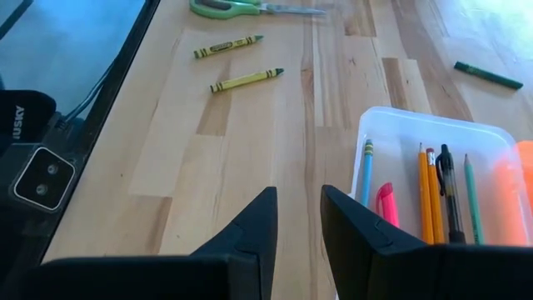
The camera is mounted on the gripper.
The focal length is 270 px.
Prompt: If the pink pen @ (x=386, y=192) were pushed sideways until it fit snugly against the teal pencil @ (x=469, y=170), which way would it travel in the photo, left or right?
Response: right

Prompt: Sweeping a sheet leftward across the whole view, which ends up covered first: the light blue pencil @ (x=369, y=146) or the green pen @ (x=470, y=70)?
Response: the green pen

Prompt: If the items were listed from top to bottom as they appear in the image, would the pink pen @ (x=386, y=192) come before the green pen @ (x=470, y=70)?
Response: no

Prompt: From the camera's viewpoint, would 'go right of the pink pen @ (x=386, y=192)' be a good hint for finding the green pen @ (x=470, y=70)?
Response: yes

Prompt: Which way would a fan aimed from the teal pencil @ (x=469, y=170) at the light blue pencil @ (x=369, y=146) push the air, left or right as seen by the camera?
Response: left

